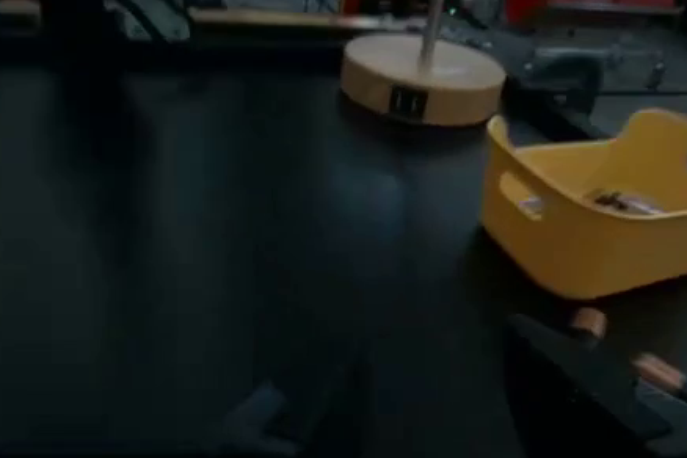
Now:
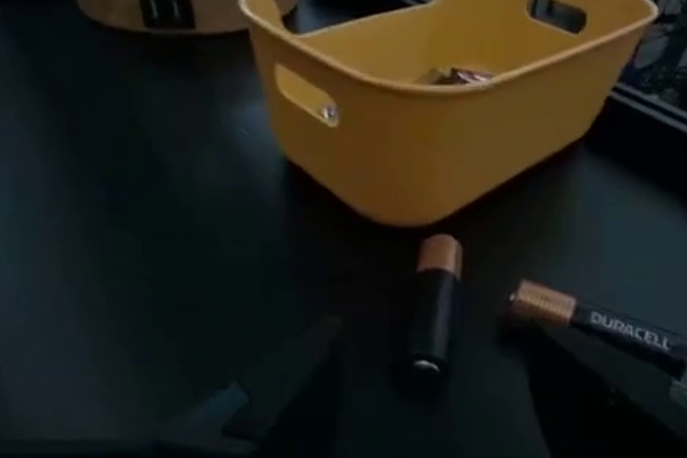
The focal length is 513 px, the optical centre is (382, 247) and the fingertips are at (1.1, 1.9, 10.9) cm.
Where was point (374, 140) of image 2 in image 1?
[563, 235]
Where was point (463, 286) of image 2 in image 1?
[600, 345]
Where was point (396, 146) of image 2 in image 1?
[577, 242]
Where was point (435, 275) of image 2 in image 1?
[582, 332]
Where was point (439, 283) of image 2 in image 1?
[585, 337]
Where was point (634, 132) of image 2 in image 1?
out of view
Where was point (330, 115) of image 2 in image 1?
[533, 212]
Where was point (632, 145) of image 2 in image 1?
out of view
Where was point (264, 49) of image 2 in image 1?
[495, 158]
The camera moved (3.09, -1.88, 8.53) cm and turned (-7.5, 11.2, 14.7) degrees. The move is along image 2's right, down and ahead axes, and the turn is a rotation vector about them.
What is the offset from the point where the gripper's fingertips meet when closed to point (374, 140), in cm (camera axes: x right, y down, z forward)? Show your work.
Match in image 1: (563, 235)
Lens distortion: small
Corrected for the turn = (563, 235) rotated by (7.5, -11.2, -14.7) degrees = (442, 138)
Shift in x = 442 − 374 = 68 px
Pixels from centre = 442 − 382 = 60 px
Depth = (focal length × move right − pixels from centre × move ahead) / shift = (513 × 3.09 − 60 × 8.53) / 68 = (1585.17 − 511.8) / 68 = 1073.37 / 68 = 15.8 cm
Right of the camera = (x − centre x) × depth / focal length = (374 − 382) × 15.8 / 513 = -0.2 cm
Down from the camera = (y − centre y) × depth / focal length = (140 − 247) × 15.8 / 513 = -3.3 cm
Offset = (right, down, depth) − fingertips = (-0.2, -3.3, 15.8) − (1.1, 1.9, 10.9) = (-1.3, -5.2, 4.9) cm
Between the fingers? no
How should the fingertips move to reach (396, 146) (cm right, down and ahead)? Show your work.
Match in image 1: (577, 242)
Lens distortion: small
Corrected for the turn = (577, 242) rotated by (7.5, -11.2, -14.7) degrees = (456, 142)
Shift in x = 456 − 396 = 60 px
Pixels from centre = 456 − 382 = 74 px
Depth = (focal length × move right − pixels from centre × move ahead) / shift = (513 × 3.09 − 74 × 8.53) / 60 = (1585.17 − 631.22) / 60 = 953.95 / 60 = 15.9 cm
Right of the camera = (x − centre x) × depth / focal length = (396 − 382) × 15.9 / 513 = 0.4 cm
Down from the camera = (y − centre y) × depth / focal length = (146 − 247) × 15.9 / 513 = -3.1 cm
Offset = (right, down, depth) − fingertips = (0.4, -3.1, 15.9) − (1.1, 1.9, 10.9) = (-0.7, -5.0, 5.0) cm
Between the fingers? no
